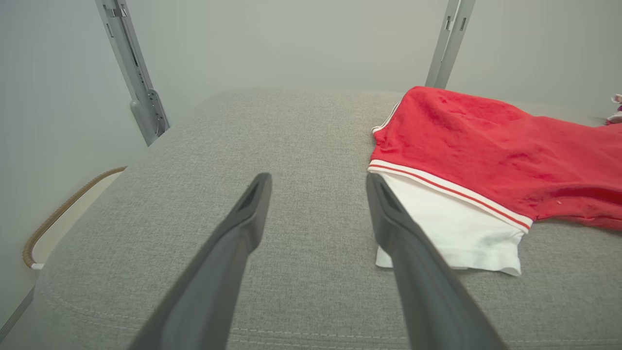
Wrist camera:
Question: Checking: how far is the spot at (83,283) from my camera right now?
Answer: About 7.6 in

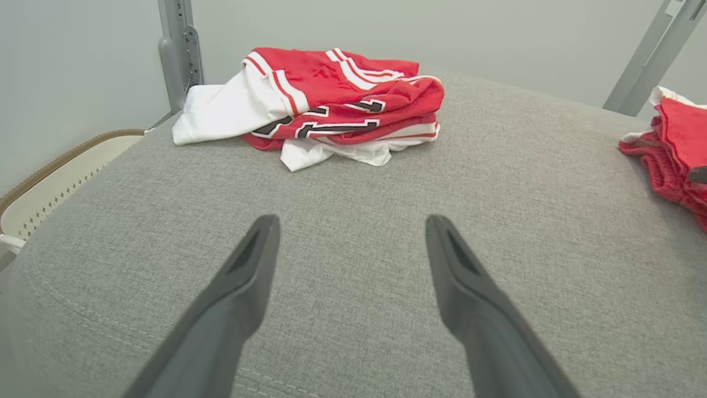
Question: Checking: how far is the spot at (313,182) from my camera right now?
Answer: About 11.0 in

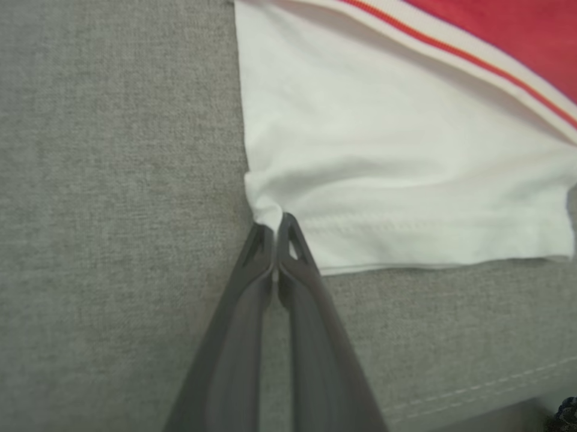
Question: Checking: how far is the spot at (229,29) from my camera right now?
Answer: About 4.3 in

